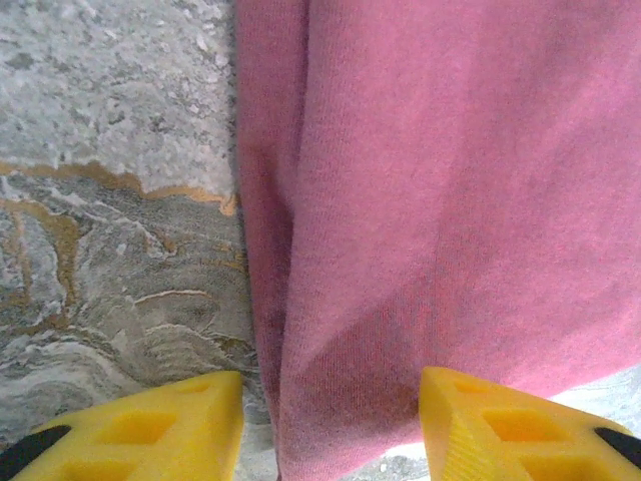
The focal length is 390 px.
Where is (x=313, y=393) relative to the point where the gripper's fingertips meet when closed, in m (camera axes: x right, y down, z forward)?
(-0.004, -0.001, -0.005)

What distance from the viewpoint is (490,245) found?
0.339 ft

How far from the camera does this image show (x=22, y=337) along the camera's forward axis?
0.07m

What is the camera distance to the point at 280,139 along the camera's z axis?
0.08 metres

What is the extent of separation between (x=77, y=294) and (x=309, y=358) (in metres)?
0.05

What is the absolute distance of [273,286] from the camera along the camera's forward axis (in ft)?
0.28

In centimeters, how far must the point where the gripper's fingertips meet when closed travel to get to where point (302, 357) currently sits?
1.4

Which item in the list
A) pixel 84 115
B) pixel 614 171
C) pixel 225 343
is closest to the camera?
pixel 84 115

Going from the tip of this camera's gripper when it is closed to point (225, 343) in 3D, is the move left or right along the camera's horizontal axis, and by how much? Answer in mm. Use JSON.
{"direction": "left", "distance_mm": 24}

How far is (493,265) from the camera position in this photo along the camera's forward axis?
0.347 feet

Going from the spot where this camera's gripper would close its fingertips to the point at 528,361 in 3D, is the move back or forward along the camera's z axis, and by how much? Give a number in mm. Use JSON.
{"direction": "forward", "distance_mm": 25}

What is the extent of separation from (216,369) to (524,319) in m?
0.09

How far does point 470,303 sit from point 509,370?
0.092 feet

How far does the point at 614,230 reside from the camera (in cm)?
12.7

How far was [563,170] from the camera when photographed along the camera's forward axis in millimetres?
108

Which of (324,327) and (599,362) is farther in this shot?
(599,362)

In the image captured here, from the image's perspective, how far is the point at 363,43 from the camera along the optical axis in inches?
3.02

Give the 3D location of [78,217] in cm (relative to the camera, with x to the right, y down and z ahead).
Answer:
(-4.5, -0.4, 7.0)

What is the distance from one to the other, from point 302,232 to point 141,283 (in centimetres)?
3.3

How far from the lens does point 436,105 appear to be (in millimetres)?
88

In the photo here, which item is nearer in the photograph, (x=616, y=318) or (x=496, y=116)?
(x=496, y=116)

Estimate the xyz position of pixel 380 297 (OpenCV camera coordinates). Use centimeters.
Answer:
(1.3, 1.3, 9.2)

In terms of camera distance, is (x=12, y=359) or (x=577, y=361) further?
(x=577, y=361)

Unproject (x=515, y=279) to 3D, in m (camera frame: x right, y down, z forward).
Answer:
(0.054, 0.011, 0.111)

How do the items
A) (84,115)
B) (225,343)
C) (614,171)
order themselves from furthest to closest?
(614,171), (225,343), (84,115)

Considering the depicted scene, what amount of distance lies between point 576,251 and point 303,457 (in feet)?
0.33
